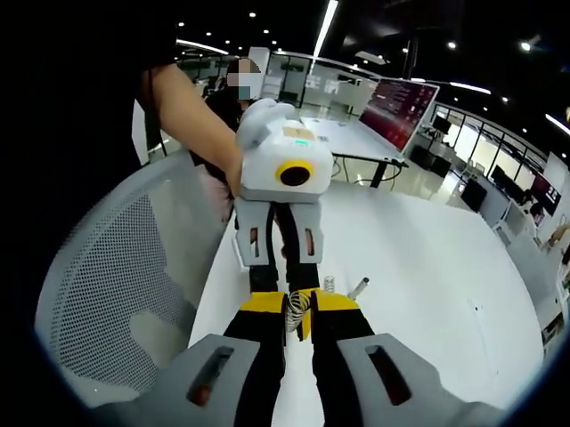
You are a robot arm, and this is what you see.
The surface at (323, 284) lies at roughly 28.9 cm from the camera.
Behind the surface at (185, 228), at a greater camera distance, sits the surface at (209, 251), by 4.7 cm.
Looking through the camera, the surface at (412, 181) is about 286.5 cm away.
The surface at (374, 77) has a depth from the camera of 404.3 cm.
